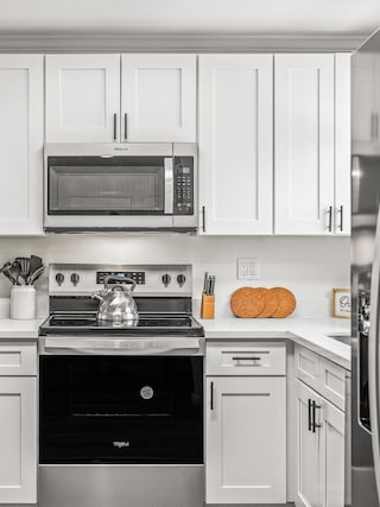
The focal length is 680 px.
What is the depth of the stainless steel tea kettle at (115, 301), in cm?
335.0
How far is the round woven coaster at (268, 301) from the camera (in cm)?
366.4
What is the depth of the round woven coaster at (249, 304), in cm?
366.8
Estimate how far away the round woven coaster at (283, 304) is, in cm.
367.0
